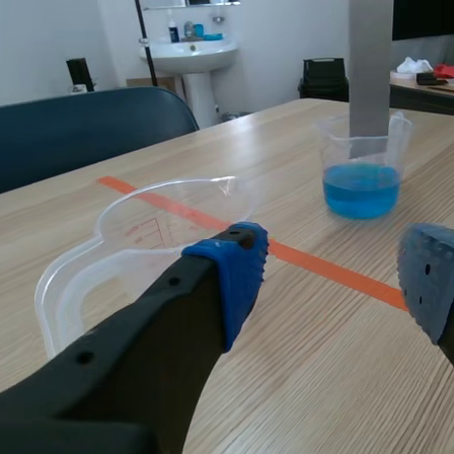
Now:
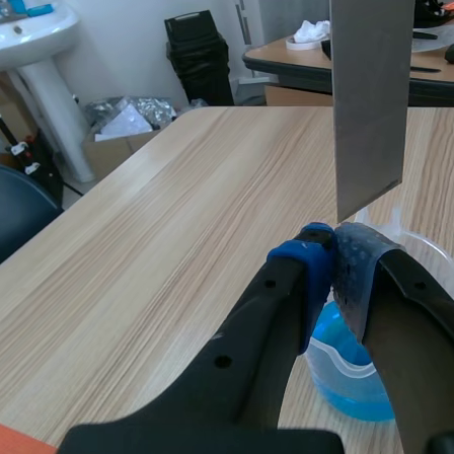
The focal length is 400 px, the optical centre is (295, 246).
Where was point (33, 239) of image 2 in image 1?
[179, 137]
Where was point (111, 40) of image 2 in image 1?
[258, 67]
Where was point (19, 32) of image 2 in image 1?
[193, 49]
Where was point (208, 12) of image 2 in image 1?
[341, 60]
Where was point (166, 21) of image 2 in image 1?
[305, 61]
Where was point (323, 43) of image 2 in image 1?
[418, 75]
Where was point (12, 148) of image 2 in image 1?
hidden
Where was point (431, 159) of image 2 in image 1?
out of view
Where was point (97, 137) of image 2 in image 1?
hidden
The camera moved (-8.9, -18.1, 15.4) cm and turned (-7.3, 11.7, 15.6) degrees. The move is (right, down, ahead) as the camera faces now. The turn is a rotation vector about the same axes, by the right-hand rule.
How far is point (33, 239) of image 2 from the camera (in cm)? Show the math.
Same point in image 1: (179, 137)
Lens distortion: small
With the camera's turn undone = (179, 137) rotated by (7.3, -11.7, -15.6) degrees = (40, 120)
Parallax in y = 120 - 239 = -119 px
Pixels from centre = 120 - 246 = -126 px
Depth = (focal length × move down - pixels from centre × move ahead) / parallax = (400 × (-18.1) - (-126) × 15.4) / (-119) = (-7240 - (-1940.4)) / (-119) = -5299.6 / (-119) = 44.5 cm
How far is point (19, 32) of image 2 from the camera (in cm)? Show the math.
Same point in image 1: (193, 49)
Lens distortion: small
With the camera's turn undone = (193, 49) rotated by (7.3, -11.7, -15.6) degrees = (21, 12)
Parallax in y = 12 - 32 = -20 px
Pixels from centre = 12 - 246 = -234 px
Depth = (focal length × move down - pixels from centre × move ahead) / parallax = (400 × (-18.1) - (-234) × 15.4) / (-20) = (-7240 - (-3603.6)) / (-20) = -3636.4 / (-20) = 181.8 cm
